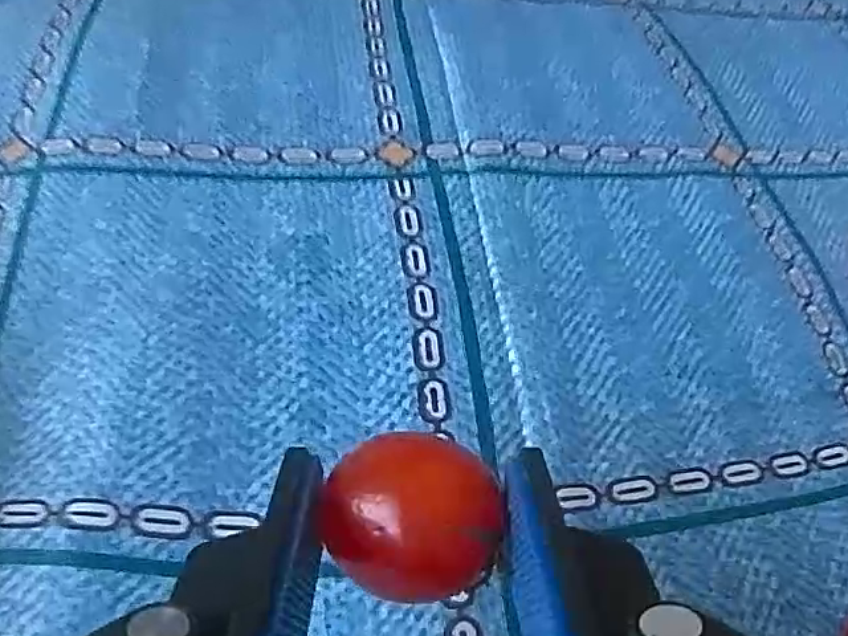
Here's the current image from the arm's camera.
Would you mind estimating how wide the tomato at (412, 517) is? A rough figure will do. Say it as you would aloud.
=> Twenty-six millimetres
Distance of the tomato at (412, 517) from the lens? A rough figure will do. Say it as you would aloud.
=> One hundred eight millimetres
